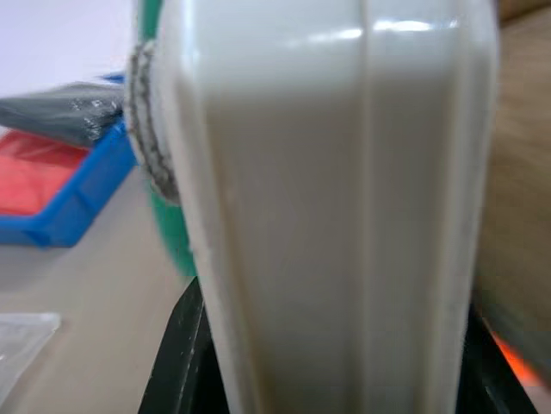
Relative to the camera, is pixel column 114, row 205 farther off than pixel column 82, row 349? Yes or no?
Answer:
yes
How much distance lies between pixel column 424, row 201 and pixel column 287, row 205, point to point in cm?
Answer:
2.5 cm
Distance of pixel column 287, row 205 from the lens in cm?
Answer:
6.2 cm
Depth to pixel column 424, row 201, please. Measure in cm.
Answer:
6.1 cm
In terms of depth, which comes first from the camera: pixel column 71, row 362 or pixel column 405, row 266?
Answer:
pixel column 405, row 266
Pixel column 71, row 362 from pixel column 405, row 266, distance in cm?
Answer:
34.7 cm
